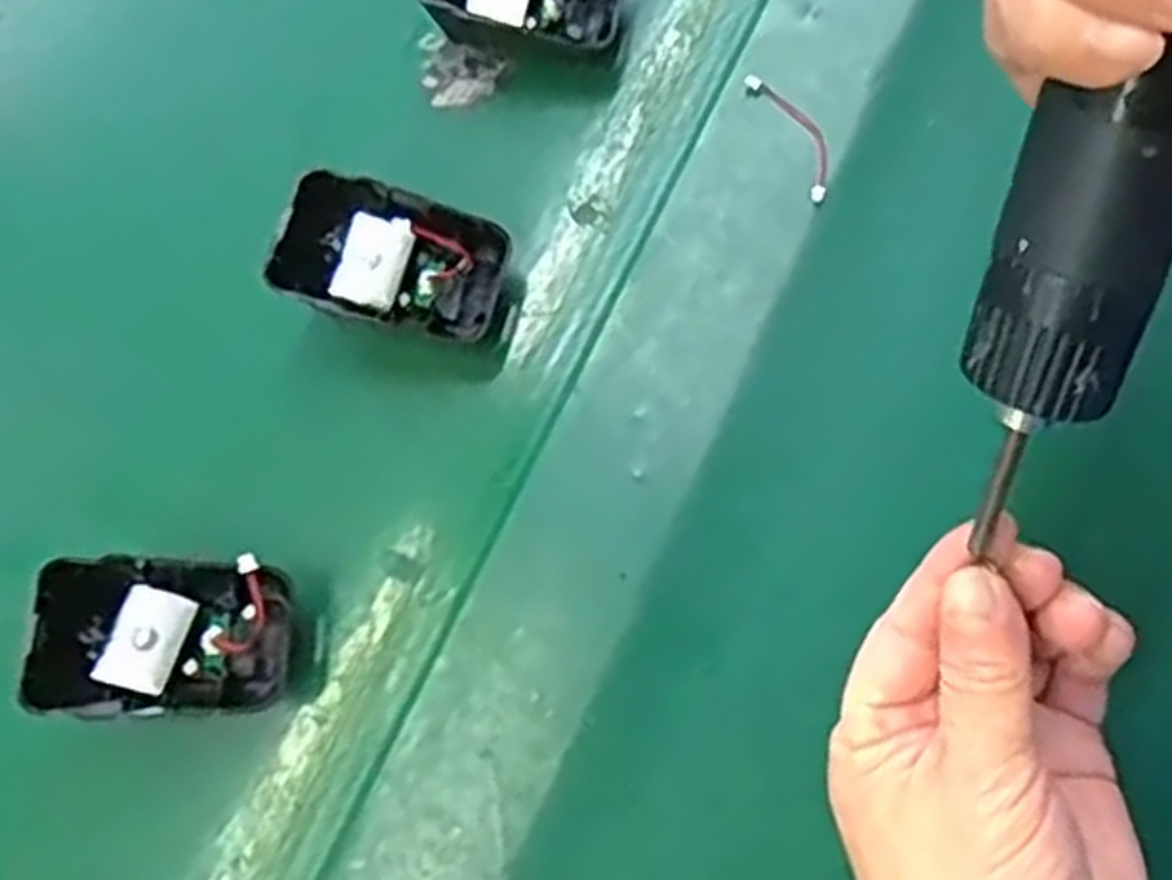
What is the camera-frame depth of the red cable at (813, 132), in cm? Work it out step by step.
Opposite edges: (747, 74), (824, 202)
Physical span parallel to the image plane ≈ 5.1 cm
Span in pixels = √((824 − 747)² + (202 − 74)²) = 149 px
Focal length ≈ 1170 px
Depth = focal length × physical span / span in pixels = 1170 × 5.1 / 149 = 40.0 cm
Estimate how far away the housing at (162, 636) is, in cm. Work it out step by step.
Opposite edges: (23, 664), (307, 650)
Physical span parallel to the image plane ≈ 8.5 cm
Span in pixels = √((307 − 23)² + (664 − 650)²) = 284 px
Depth = focal length × physical span / span in pixels = 1170 × 8.5 / 284 = 35.0 cm
